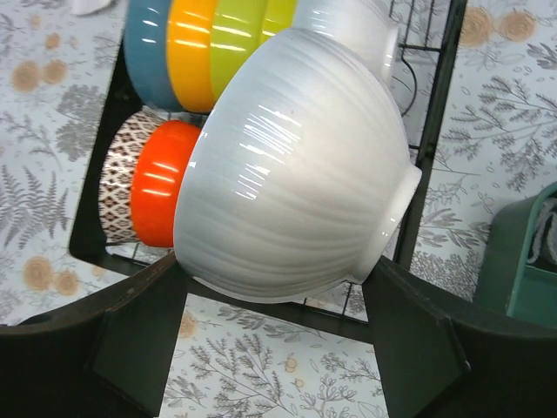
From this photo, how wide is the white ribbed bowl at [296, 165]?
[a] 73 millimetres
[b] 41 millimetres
a
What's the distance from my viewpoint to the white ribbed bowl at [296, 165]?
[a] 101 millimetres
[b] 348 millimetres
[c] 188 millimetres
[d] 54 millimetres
a
